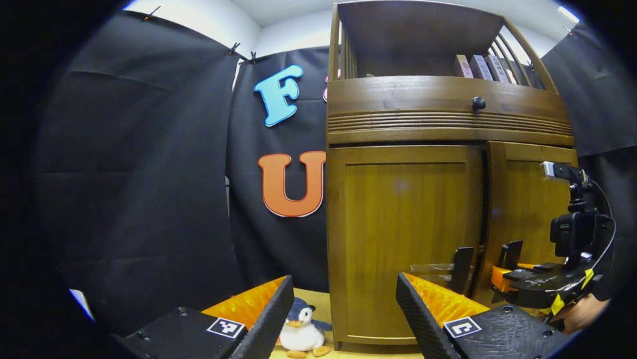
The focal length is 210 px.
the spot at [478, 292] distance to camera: 10.3 inches.
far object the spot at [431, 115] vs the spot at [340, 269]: The spot at [340, 269].
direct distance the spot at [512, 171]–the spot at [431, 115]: 7.6 inches.
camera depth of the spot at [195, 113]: 27.1 inches.
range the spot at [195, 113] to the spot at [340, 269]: 31.1 inches.
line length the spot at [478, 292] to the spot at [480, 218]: 7.1 inches.
